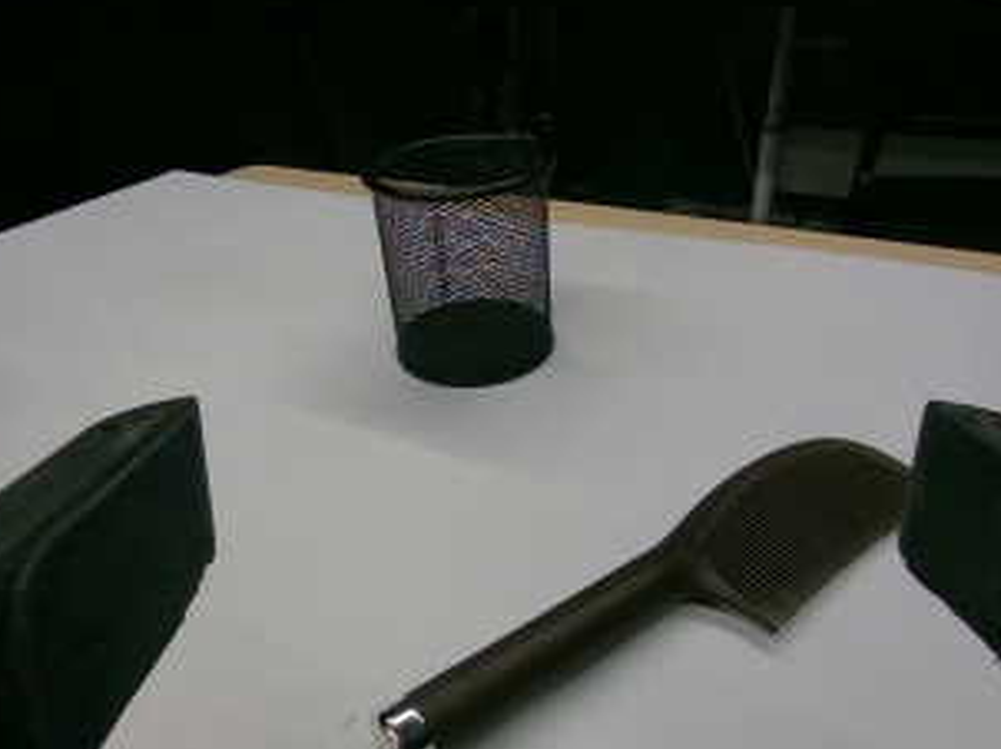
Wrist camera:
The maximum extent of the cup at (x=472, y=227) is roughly 5.0 in.
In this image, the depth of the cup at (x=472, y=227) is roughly 12.0 in.
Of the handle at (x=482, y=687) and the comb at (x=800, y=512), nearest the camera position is the handle.
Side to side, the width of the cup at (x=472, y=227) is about 3.0 in.
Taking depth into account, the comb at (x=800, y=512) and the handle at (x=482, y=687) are 5.3 in apart.
